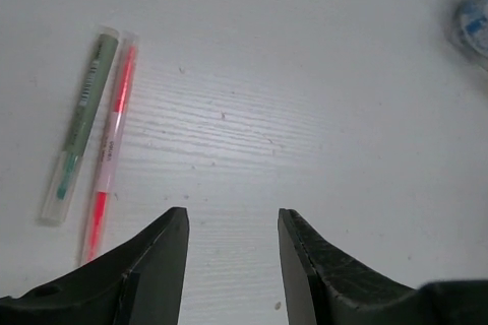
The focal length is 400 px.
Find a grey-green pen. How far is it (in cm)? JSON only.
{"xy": [63, 183], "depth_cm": 22.5}
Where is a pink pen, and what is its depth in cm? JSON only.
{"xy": [115, 126], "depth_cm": 24.1}
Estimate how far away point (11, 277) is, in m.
0.210
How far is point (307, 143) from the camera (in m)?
0.301
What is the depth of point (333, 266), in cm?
8.9
